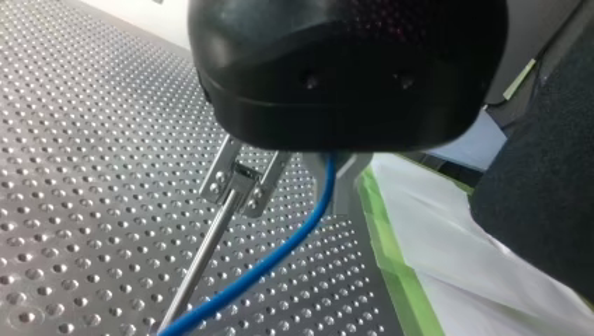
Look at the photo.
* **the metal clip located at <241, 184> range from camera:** 20.1 cm.
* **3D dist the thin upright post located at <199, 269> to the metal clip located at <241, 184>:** 5.7 cm.
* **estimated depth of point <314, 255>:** 40.1 cm.
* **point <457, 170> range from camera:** 95.6 cm.
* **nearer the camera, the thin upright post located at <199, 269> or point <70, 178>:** The thin upright post located at <199, 269>.
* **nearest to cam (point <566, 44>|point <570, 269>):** Point <570, 269>.
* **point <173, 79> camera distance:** 61.9 cm.
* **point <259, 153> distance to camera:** 54.1 cm.
